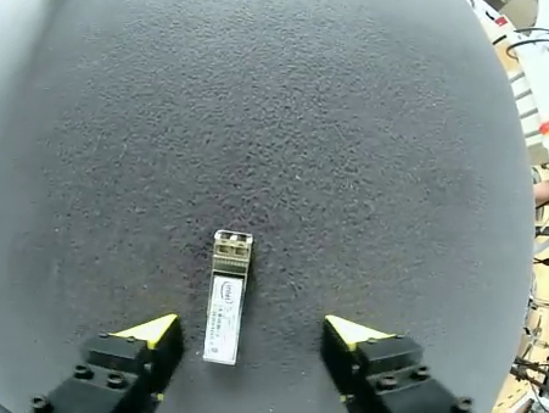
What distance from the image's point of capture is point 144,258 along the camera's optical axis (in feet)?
0.314

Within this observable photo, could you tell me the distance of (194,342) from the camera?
9.4 centimetres

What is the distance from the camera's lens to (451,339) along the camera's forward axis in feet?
0.345

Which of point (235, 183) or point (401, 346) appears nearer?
point (401, 346)

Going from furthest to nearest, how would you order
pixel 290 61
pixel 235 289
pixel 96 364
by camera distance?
pixel 290 61, pixel 235 289, pixel 96 364

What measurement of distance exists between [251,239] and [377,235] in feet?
0.184

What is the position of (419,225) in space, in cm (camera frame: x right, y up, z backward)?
(7.0, -0.8, -10.9)

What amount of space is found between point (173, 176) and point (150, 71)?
0.059m

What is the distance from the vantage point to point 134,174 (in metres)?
0.099

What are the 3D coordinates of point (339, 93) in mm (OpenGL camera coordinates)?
(32, 54, -112)

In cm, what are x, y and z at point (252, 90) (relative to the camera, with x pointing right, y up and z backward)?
(-0.9, 5.3, -10.8)

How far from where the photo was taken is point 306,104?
4.31 inches

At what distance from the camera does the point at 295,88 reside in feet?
0.361

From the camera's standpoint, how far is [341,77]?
0.113 meters

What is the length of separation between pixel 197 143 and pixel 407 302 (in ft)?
0.394

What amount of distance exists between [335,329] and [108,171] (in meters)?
0.118

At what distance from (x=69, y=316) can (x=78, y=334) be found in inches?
0.40

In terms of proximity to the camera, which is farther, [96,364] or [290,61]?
[290,61]

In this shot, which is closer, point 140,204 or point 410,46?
point 140,204

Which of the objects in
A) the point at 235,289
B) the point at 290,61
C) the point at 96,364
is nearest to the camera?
the point at 96,364

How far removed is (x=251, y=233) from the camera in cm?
10.1

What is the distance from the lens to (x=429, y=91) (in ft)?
0.391

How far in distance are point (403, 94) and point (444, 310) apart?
0.116 meters
